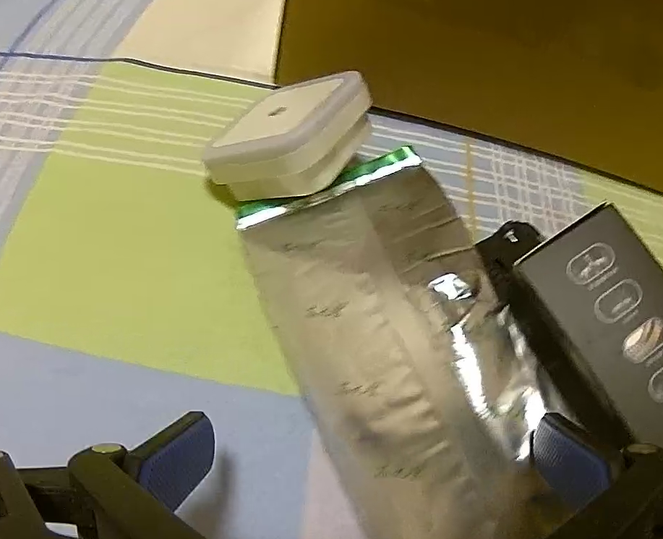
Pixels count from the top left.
Report the depth value at the foil pouch at (382, 351). (in inches)
6.9

So how far away from us is point (247, 453) in this picture? (in inches)
7.3

What depth does the camera see point (238, 443) at? (in inches)
7.3

Less than 4.2 inches between the lens and the white lidded tub at (291, 134)?
No.

From the camera's viewpoint, is point (402, 474) closer in than point (254, 238)?
Yes.

